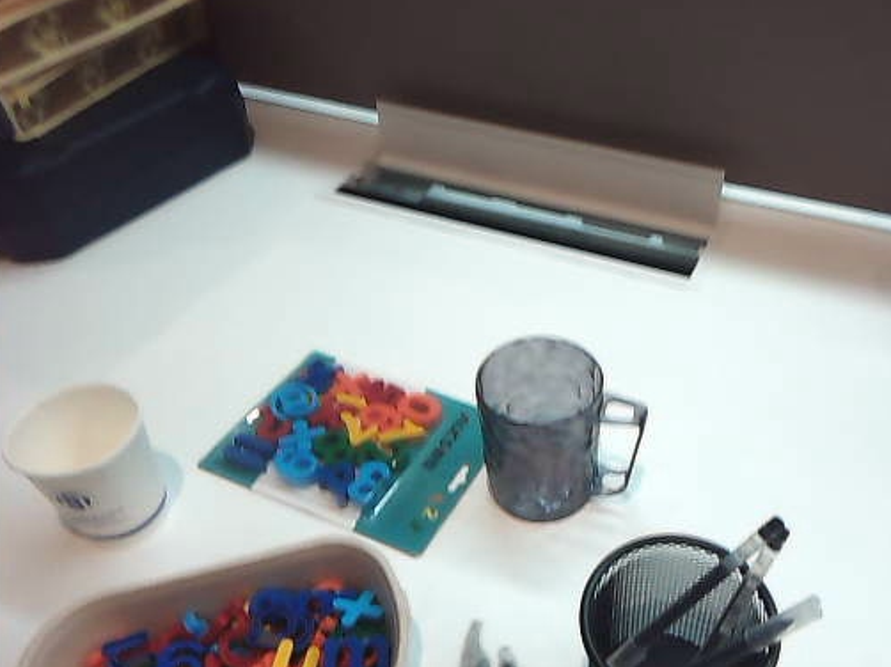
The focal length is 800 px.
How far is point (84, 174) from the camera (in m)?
0.709
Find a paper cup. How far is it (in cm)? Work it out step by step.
Location: (80, 444)
Edges: (42, 401), (150, 518)
Size in pixels = √((150 − 42)² + (518 − 401)²) = 159 px
True size ≈ 9.4 cm
Depth = focal length × true size / size in pixels = 800 × 9.4 / 159 = 47.3 cm
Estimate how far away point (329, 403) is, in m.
0.582
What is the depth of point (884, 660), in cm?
45.3
